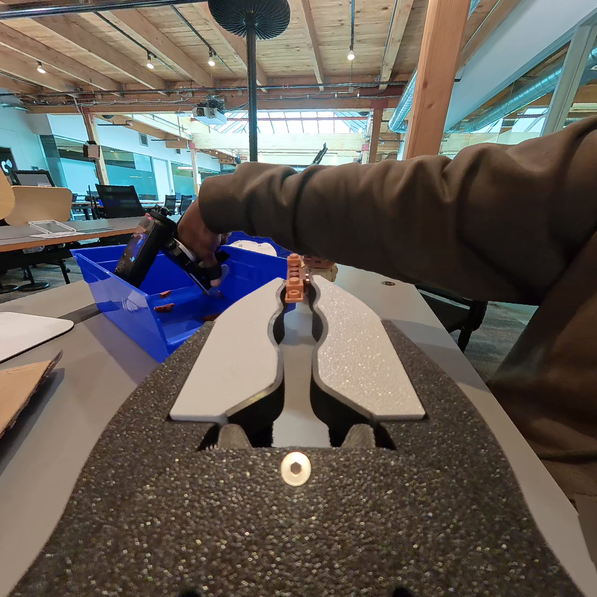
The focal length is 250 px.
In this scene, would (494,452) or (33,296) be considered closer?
(494,452)

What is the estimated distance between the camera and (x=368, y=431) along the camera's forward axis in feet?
0.194

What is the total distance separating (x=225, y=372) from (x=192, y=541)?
3.8 cm

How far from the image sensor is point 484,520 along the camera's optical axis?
4.3cm

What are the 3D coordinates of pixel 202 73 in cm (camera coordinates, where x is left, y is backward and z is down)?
(190.0, -496.1, -446.2)

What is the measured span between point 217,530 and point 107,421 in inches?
9.92

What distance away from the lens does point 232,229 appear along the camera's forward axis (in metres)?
0.356

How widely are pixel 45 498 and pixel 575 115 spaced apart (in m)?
5.834

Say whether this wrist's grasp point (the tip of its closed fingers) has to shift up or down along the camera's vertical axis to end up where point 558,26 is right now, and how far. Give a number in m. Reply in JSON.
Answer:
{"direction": "up", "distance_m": 2.372}

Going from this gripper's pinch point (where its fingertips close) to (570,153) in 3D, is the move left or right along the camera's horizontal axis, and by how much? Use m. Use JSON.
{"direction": "right", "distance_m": 0.238}

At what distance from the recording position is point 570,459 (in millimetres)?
216

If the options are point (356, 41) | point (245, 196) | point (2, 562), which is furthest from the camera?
point (356, 41)

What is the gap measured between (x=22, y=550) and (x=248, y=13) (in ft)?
6.331

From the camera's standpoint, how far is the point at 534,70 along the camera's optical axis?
309.2 cm

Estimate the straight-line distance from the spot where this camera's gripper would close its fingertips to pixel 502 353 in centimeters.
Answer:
211.9

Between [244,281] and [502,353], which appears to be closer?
[244,281]

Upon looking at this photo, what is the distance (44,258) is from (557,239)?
2.168 meters

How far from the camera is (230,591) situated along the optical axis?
36 millimetres

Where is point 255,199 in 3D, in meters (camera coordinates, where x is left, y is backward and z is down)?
(0.054, -0.318, -0.126)

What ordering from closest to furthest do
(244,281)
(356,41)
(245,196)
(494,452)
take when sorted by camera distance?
1. (494,452)
2. (245,196)
3. (244,281)
4. (356,41)

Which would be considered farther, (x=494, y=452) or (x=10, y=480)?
(x=10, y=480)

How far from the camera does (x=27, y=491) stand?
0.170m

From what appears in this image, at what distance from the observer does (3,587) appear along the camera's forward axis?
0.424 ft

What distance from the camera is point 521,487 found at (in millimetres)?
185

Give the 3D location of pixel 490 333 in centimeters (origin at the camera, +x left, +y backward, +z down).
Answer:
(-151.2, -196.9, 27.3)

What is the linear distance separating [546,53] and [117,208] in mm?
4546

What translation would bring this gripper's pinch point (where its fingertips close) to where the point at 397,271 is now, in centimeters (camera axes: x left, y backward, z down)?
(-12.7, -17.6, -2.5)
